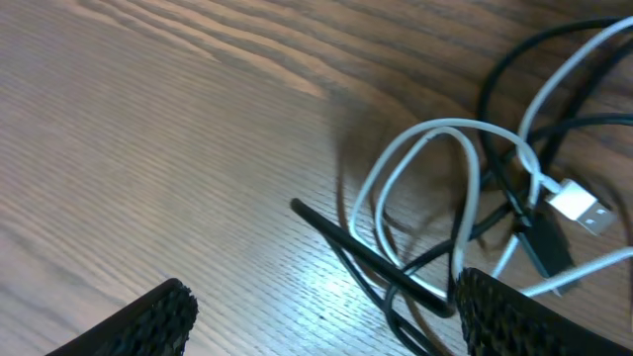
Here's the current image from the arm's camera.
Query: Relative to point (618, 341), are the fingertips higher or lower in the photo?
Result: higher
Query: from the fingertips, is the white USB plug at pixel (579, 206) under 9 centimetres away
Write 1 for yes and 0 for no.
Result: 0
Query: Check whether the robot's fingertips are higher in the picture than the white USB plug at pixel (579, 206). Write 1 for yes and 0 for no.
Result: 0
